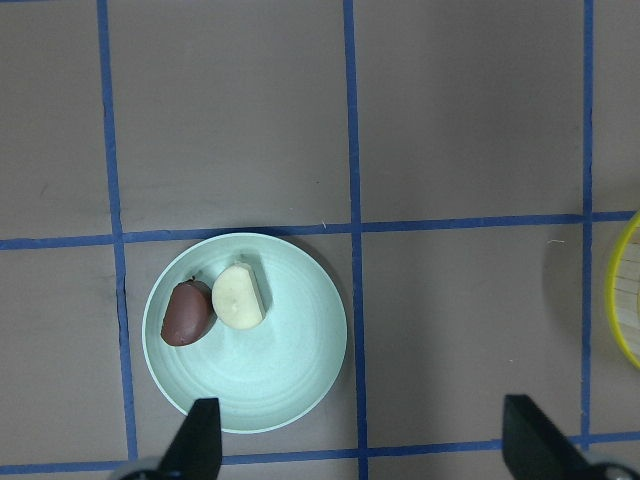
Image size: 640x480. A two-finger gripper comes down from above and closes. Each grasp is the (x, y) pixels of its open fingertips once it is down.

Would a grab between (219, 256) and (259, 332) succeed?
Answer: Yes

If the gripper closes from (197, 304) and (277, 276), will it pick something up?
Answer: No

